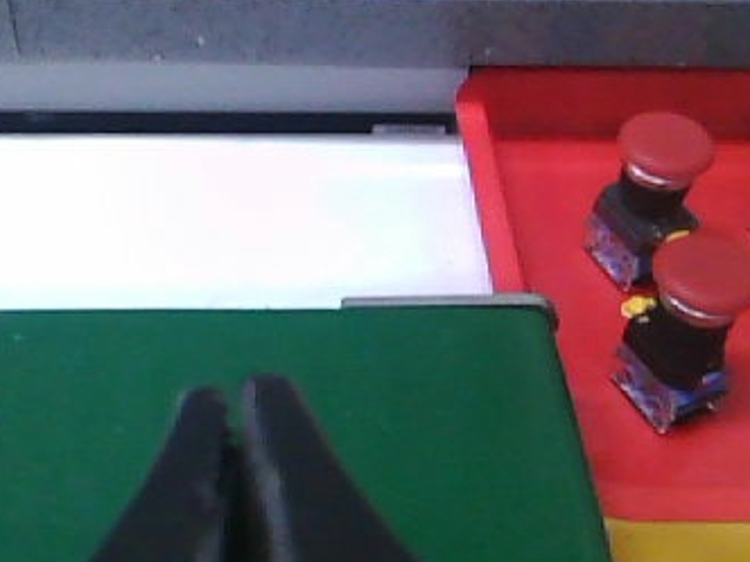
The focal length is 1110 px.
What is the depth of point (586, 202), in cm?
55.1
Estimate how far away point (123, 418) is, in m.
0.380
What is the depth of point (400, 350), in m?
0.398
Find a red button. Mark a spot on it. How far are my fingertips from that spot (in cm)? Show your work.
Where the fingertips would meet: at (258, 470), depth ~ 11.7 cm
Red button: at (667, 147), depth ~ 46.3 cm
Forward = object depth - fingertip depth = 46.3 - 11.7 = 34.6 cm
Right of the fingertips ~ 17.8 cm
Down from the fingertips ~ -3.9 cm
Total distance = sqrt(forward**2 + right**2 + down**2) = sqrt(34.6**2 + 17.8**2 + (-3.9)**2) = 39.1 cm
